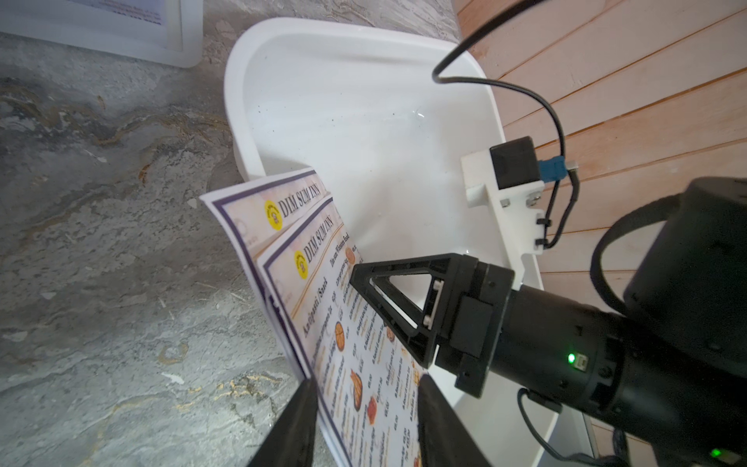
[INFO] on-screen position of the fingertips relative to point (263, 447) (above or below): Above.
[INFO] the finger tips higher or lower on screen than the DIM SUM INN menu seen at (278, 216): Lower.
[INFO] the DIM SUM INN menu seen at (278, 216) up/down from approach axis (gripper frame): Up 43 millimetres.
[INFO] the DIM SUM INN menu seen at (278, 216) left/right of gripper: Left.
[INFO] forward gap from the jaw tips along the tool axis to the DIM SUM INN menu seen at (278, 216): 46 millimetres.
